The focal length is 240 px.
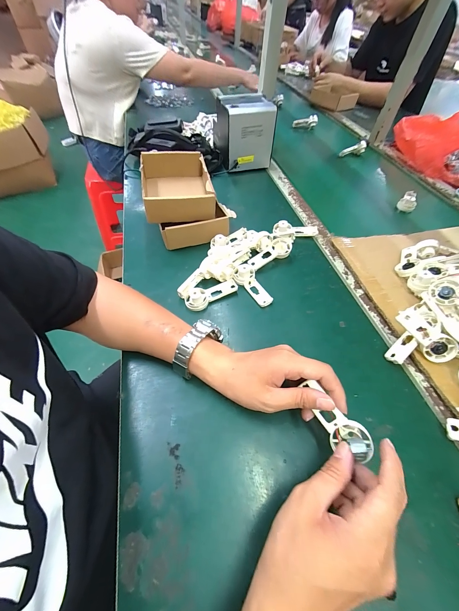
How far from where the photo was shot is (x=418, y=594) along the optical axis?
0.742 feet

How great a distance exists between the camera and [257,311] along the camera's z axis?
0.421m

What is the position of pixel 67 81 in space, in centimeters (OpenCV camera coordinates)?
(-57.7, -79.8, 86.9)

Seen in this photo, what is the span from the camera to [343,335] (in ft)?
1.274

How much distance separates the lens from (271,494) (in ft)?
0.875

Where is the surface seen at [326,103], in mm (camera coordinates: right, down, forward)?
(462, -965, 1165)

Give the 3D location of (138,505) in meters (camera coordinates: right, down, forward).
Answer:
(-0.098, 0.217, 0.264)

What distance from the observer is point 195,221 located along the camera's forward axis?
0.469 meters

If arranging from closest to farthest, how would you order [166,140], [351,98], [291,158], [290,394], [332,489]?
[332,489] < [290,394] < [166,140] < [291,158] < [351,98]

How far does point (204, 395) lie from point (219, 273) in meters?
0.209

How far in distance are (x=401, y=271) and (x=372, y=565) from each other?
0.427 metres

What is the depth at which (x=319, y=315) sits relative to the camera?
41.0cm

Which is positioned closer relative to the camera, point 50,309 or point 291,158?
point 50,309

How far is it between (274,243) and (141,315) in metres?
0.291

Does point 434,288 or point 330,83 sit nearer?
point 434,288

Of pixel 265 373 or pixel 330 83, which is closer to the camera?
pixel 265 373

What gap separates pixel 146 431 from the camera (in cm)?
30.7

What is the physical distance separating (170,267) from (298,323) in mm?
262

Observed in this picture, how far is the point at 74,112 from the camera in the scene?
94.8 cm

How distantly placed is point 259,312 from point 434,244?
0.377m

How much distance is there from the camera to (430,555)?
241 millimetres

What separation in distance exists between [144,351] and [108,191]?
120.1 cm

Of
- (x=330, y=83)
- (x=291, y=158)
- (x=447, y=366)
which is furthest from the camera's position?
(x=330, y=83)
